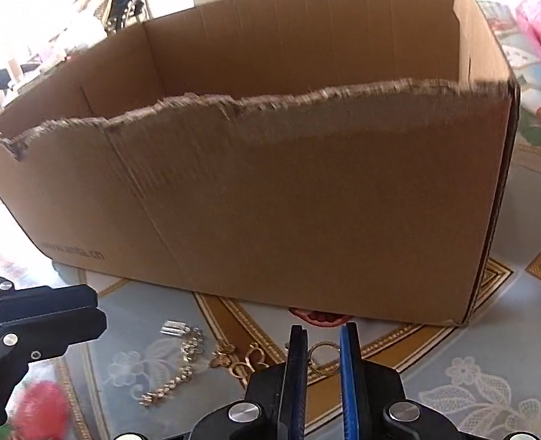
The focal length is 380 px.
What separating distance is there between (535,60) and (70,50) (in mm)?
1705

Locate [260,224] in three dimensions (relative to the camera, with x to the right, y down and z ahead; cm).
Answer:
(-0.4, 0.1, 14.1)

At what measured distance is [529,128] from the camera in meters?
0.220

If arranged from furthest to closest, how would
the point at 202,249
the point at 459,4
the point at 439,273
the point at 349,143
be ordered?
the point at 459,4, the point at 202,249, the point at 439,273, the point at 349,143

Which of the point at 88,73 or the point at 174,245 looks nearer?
the point at 174,245

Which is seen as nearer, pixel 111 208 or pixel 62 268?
pixel 111 208

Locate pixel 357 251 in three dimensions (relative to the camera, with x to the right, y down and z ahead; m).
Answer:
(0.031, 0.011, 0.134)

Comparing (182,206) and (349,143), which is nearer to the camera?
(349,143)

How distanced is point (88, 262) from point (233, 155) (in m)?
0.159

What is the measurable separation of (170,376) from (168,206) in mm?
82

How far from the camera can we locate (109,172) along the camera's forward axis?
0.149m

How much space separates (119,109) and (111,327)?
0.668 feet

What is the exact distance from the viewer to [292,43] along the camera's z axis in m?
0.298

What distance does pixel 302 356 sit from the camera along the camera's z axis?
0.305 ft

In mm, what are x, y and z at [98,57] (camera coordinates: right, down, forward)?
(-152, -140, 286)

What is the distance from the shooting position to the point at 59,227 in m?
0.206

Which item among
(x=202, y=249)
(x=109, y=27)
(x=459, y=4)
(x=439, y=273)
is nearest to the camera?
(x=439, y=273)

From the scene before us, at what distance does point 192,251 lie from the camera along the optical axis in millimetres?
172

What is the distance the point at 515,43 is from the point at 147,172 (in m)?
0.418

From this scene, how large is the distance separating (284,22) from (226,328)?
0.797ft

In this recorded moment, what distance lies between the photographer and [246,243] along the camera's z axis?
6.04 inches

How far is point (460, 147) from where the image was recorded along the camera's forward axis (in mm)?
91

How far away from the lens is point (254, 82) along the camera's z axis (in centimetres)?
33.5
